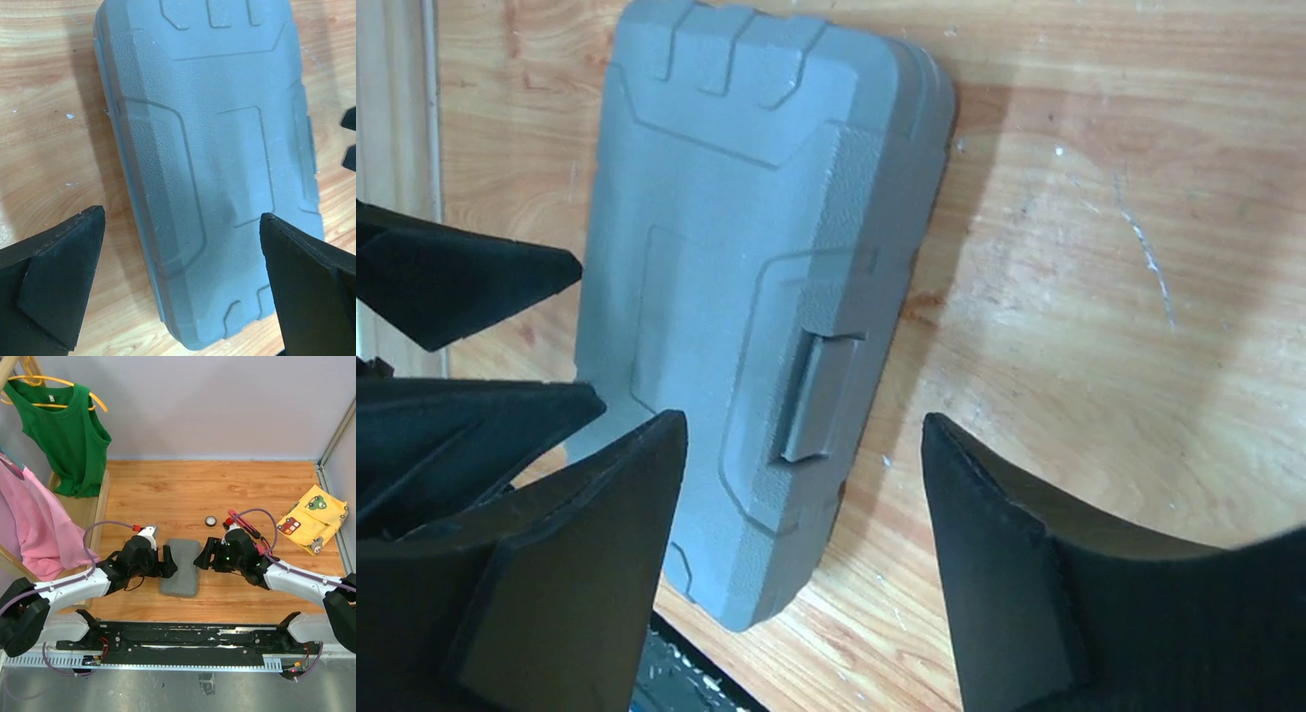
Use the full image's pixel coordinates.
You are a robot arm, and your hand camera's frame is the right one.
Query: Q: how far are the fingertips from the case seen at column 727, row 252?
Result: 59 millimeters
